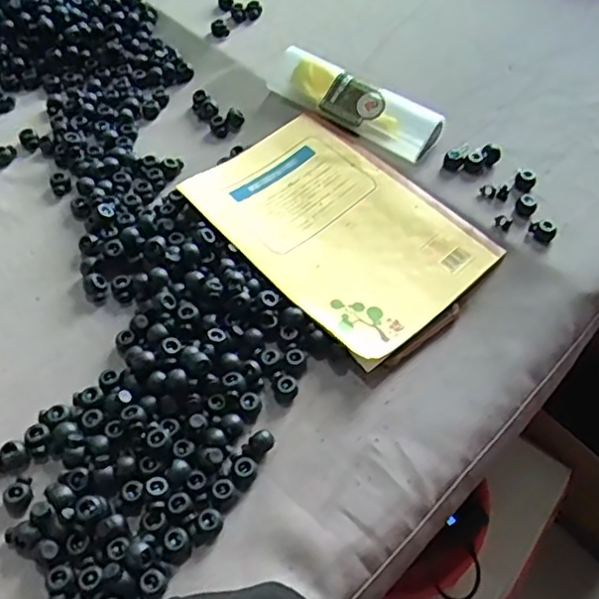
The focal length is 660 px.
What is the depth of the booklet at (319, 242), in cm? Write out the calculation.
Endpoints: (256, 143), (439, 315)
Physical span ≈ 18.7 cm
Apparent span = √((439 - 256)² + (315 - 143)²) = 251 px
Distance = focal length × physical span / apparent span = 660 × 18.7 / 251 = 49.2 cm
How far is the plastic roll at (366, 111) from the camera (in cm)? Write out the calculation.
Endpoints: (274, 63), (435, 143)
Physical span ≈ 14.9 cm
Apparent span = √((435 - 274)² + (143 - 63)²) = 180 px
Distance = focal length × physical span / apparent span = 660 × 14.9 / 180 = 54.6 cm
